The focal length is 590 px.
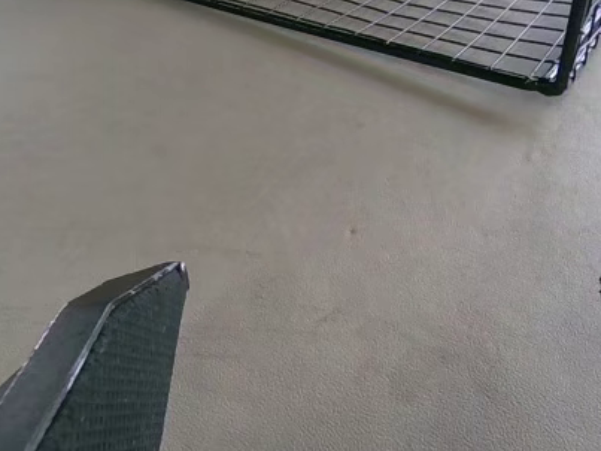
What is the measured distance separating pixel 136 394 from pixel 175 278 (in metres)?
0.028

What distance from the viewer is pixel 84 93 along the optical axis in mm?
207

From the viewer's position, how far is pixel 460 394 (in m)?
0.117

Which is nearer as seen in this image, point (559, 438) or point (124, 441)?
point (124, 441)

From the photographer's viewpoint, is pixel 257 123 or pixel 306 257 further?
pixel 257 123

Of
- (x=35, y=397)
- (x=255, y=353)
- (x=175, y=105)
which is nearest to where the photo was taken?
(x=35, y=397)

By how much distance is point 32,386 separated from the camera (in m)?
0.064

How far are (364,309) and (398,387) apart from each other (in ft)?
0.069

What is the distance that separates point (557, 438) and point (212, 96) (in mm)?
148

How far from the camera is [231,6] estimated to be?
0.249 m

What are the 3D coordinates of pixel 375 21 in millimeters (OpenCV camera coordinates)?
(30, -83, 236)

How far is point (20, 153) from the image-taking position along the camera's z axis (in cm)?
18.3

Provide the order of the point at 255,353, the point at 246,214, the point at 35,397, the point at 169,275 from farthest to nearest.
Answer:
the point at 246,214, the point at 255,353, the point at 169,275, the point at 35,397

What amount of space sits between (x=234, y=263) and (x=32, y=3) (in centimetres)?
18.6

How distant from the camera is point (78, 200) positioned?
0.166m

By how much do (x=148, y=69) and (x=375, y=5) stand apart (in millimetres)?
100

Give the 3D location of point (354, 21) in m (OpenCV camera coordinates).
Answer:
(0.022, -0.082, 0.236)

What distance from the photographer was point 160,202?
0.537 ft

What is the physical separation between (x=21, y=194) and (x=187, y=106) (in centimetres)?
6.0

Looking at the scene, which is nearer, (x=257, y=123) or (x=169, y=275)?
(x=169, y=275)

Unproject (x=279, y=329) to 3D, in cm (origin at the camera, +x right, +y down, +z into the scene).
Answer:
(-0.5, 2.3, 13.3)

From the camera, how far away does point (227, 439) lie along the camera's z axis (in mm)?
113

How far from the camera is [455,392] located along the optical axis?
11.8 centimetres
